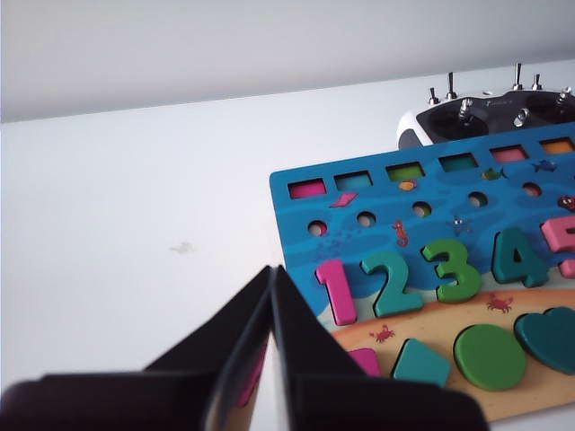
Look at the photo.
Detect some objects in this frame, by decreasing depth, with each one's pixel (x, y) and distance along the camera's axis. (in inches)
pink block: [512, 153], 11.8 in
pink block: [312, 188], 11.2 in
blue number puzzle board: [465, 191], 11.0 in
pink number one: [331, 273], 9.5 in
green number three: [469, 282], 9.3 in
dark teal heart block: [549, 337], 8.7 in
green circle block: [489, 356], 8.5 in
teal pentagon block: [418, 362], 8.5 in

